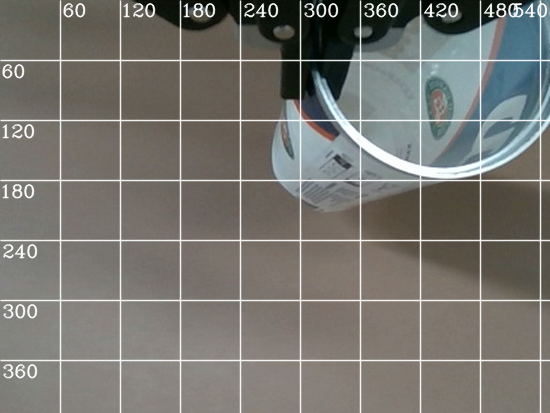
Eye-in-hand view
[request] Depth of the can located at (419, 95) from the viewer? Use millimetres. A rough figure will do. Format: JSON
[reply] {"estimate_mm": 198}
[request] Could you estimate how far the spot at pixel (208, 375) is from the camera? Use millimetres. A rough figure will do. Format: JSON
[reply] {"estimate_mm": 386}
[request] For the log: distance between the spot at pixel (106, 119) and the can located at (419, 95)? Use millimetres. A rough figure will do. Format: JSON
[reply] {"estimate_mm": 396}
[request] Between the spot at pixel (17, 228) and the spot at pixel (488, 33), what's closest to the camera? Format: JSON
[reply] {"estimate": "spot at pixel (488, 33)"}
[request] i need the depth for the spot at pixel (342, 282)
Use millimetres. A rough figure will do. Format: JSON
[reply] {"estimate_mm": 383}
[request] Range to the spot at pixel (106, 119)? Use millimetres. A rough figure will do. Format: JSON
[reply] {"estimate_mm": 520}
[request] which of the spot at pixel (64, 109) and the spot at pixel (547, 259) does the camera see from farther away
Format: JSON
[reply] {"estimate": "spot at pixel (64, 109)"}
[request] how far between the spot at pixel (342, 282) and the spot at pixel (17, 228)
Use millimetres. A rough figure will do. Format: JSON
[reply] {"estimate_mm": 331}
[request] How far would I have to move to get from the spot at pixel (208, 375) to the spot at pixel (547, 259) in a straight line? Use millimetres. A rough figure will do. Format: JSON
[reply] {"estimate_mm": 262}
